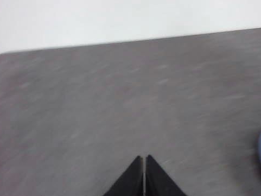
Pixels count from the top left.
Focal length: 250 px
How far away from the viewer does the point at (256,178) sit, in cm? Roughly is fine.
Looks like 29 centimeters.

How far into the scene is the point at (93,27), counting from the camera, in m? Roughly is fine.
0.70 meters from the camera.

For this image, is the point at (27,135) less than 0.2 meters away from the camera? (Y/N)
N

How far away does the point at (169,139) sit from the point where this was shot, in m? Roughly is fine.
Depth: 0.36 meters.

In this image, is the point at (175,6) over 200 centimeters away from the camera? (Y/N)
N

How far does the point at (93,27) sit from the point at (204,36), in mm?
They're about 327 millimeters apart.

